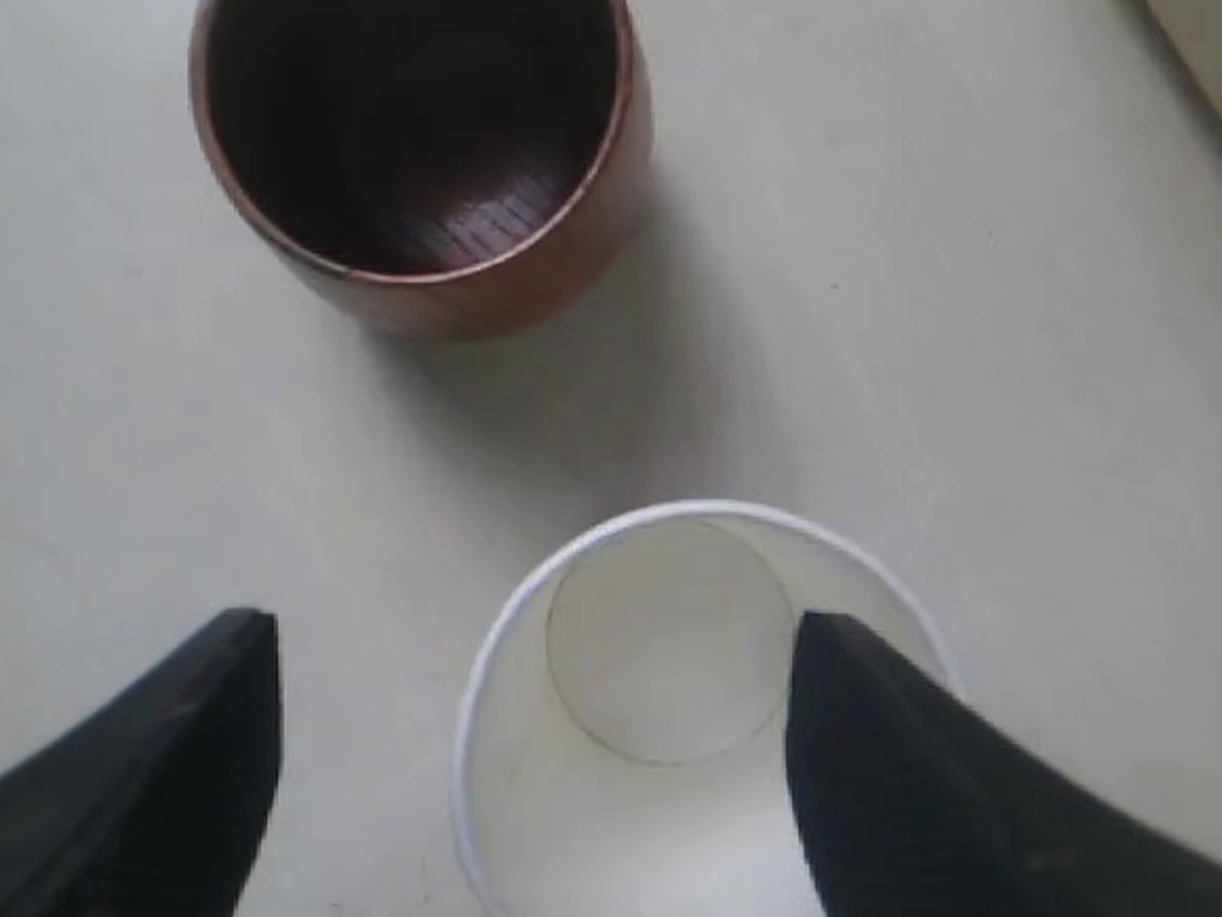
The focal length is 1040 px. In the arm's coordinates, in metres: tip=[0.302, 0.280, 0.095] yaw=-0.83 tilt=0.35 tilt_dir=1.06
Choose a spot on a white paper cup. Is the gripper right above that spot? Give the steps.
White paper cup: pixel (696, 789)
Where the gripper would land: (587, 543)
Offset right in the image ≈ 0.023 m
Offset up in the image ≈ -0.047 m
Image right, in the arm's axes = (cos(yaw), sin(yaw)) = (cos(-0.83), sin(-0.83)) = (0.675, -0.738)
Image up, in the arm's axes = (-sin(yaw), cos(yaw)) = (0.738, 0.675)
Move = offset right × image right + offset up × image up = 0.023 × (0.675, -0.738) + (-0.047) × (0.738, 0.675) = (-0.019, -0.049) m
New position = tip + move = (0.302, 0.280) + (-0.019, -0.049) = (0.283, 0.231) m
Length of the move = √((-0.019)² + (-0.049)²) = 0.053 m
Lined up (within 0.02 m)? 0.053 ≥ 0.02, so no
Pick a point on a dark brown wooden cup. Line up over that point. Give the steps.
Dark brown wooden cup: pixel (414, 135)
Where the gripper would land: (587, 543)
Offset right in the image ≈ -0.038 m
Offset up in the image ≈ 0.085 m
Image right, in the arm's axes = (cos(yaw), sin(yaw)) = (cos(-0.83), sin(-0.83)) = (0.675, -0.738)
Image up, in the arm's axes = (-sin(yaw), cos(yaw)) = (0.738, 0.675)
Move = offset right × image right + offset up × image up = -0.038 × (0.675, -0.738) + 0.085 × (0.738, 0.675) = (0.037, 0.085) m
New position = tip + move = (0.302, 0.280) + (0.037, 0.085) = (0.339, 0.365) m
Length of the move = √(0.037² + 0.085²) = 0.093 m
Lined up before moving (within 0.02 m)? 0.093 ≥ 0.02, so no
